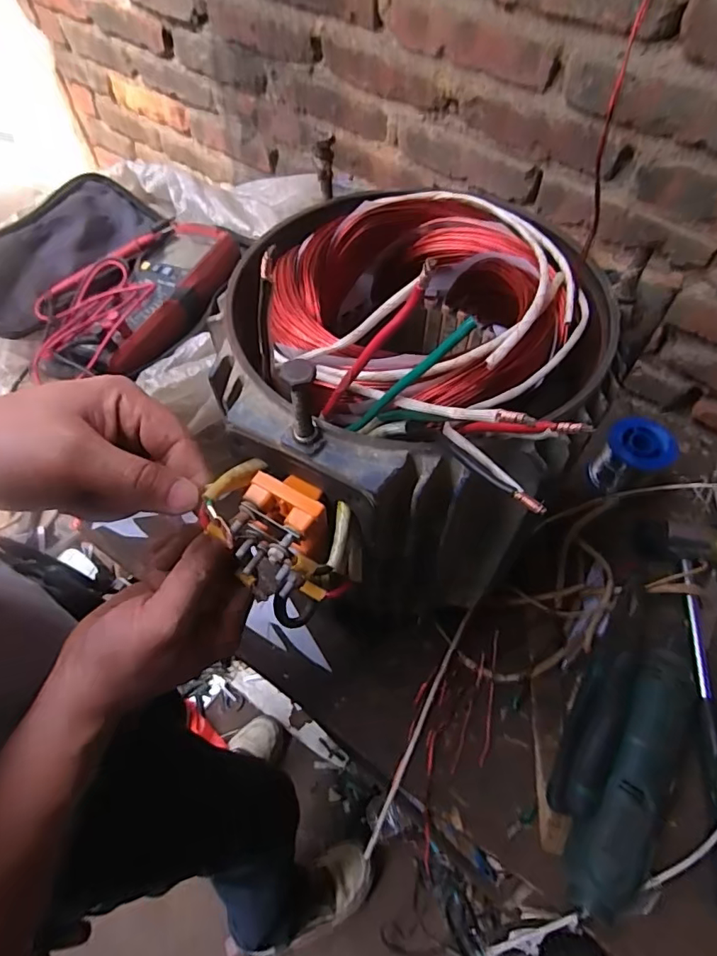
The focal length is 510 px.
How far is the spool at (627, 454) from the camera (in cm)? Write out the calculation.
Edges: (587, 477), (676, 439)
Physical size across the view ≈ 9.7 cm
Size in the image = sqrt((676 - 587)^2 + (477 - 439)^2) = 97 px
Distance = focal length * physical size / size in the image = 510 * 9.7 / 97 = 51.0 cm
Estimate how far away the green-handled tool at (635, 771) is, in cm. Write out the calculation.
Edges: (672, 648), (590, 916)
Physical size across the view ≈ 20.2 cm
Size in the image = sqrt((672 - 590)^2 + (916 - 648)^2) = 280 px
Distance = focal length * physical size / size in the image = 510 * 20.2 / 280 = 36.8 cm
